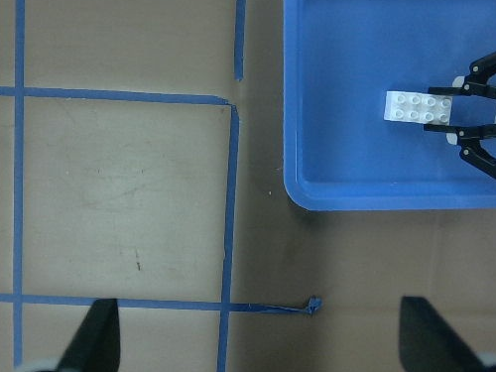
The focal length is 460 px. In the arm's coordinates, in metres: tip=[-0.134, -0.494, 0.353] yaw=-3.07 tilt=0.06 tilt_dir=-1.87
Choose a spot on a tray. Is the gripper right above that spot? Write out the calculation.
Tray: at (378, 24)
Going straight down, the gripper lands at: (232, 170)
Error right in the image ≈ 0.163 m
Error up in the image ≈ 0.161 m
Image right, in the arm's axes = (cos(yaw), sin(yaw)) = (cos(-3.07), sin(-3.07)) = (-0.997, -0.072)
Image up, in the arm's axes = (-sin(yaw), cos(yaw)) = (0.072, -0.997)
Move = error right · image right + error up · image up = 0.163 · (-0.997, -0.072) + 0.161 · (0.072, -0.997) = (-0.151, -0.172) m
New position = tip + move = (-0.134, -0.494) + (-0.151, -0.172) = (-0.285, -0.666) m
Length of the move = √((-0.151)² + (-0.172)²) = 0.229 m
Lined up (within 0.02 m)? 0.229 ≥ 0.02, so no
